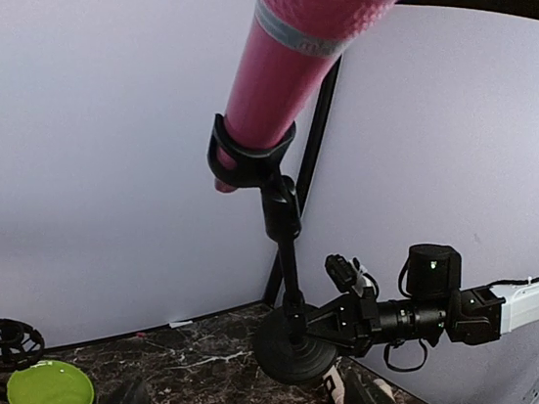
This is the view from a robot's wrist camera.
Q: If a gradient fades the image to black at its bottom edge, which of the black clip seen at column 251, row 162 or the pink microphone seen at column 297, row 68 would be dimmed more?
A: The black clip.
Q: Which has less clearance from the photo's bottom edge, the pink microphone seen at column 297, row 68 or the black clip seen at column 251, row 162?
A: The black clip.
